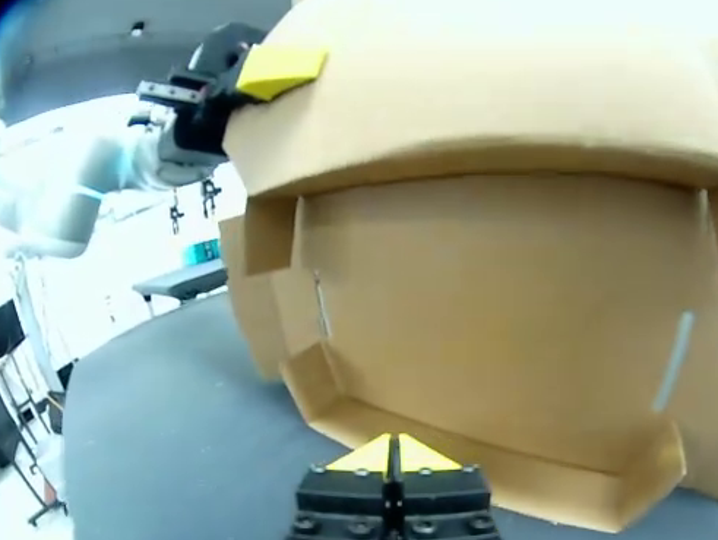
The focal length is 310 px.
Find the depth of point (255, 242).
approx. 161 millimetres

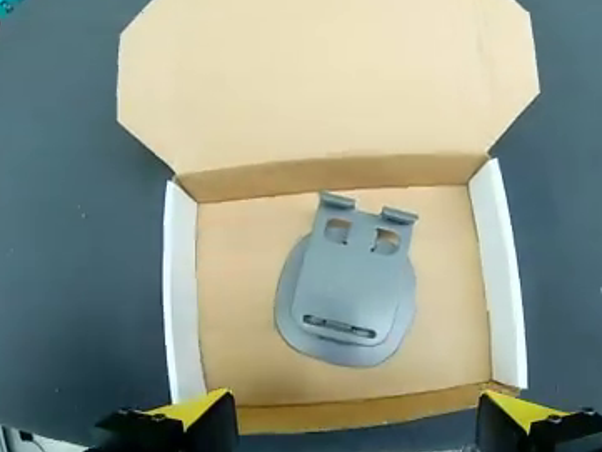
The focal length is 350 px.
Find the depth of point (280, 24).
approx. 184 millimetres

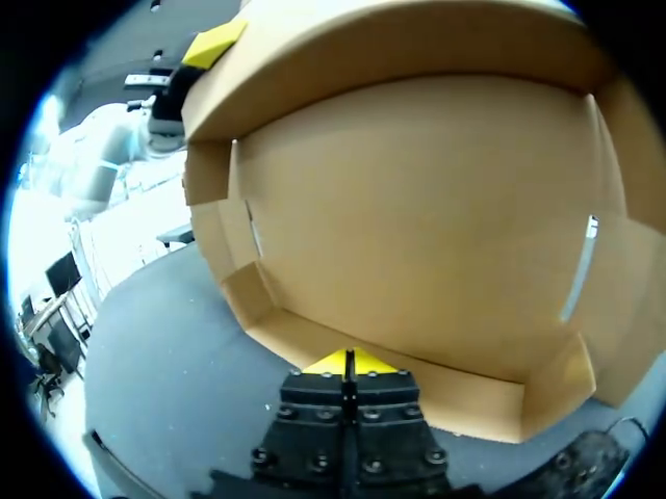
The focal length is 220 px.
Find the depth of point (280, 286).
approx. 158 millimetres

